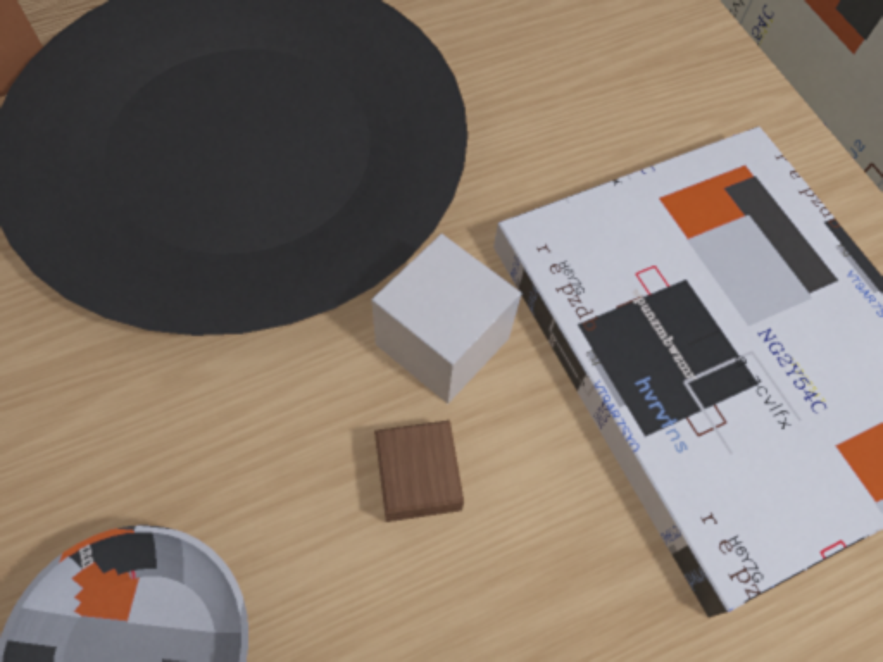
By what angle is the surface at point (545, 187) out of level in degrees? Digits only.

0

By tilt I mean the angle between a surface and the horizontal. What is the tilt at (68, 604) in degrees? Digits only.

49

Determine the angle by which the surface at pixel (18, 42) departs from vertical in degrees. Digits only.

0

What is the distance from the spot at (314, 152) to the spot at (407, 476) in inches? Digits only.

7

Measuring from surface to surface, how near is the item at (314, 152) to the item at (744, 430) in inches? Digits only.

1

